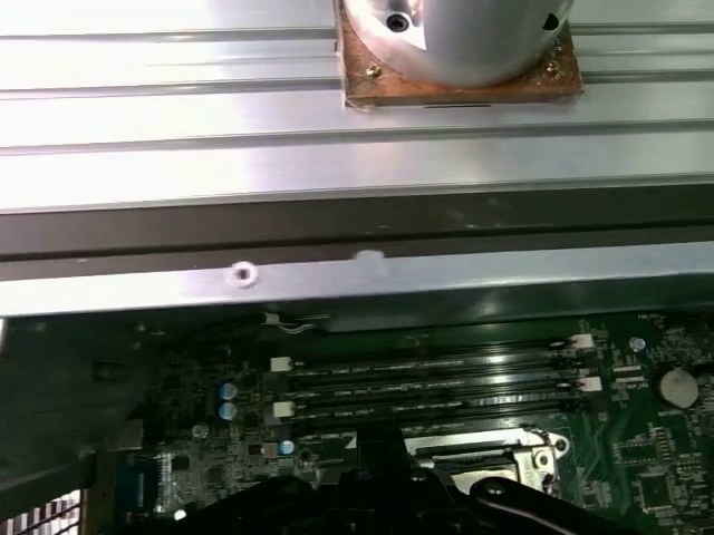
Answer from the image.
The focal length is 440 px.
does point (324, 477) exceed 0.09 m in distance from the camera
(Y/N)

Y.

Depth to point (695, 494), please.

About 0.22 m.

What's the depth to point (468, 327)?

About 0.23 m.

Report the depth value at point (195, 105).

About 0.28 m.

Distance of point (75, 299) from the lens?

About 0.08 m.

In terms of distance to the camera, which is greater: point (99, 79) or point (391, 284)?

Point (99, 79).

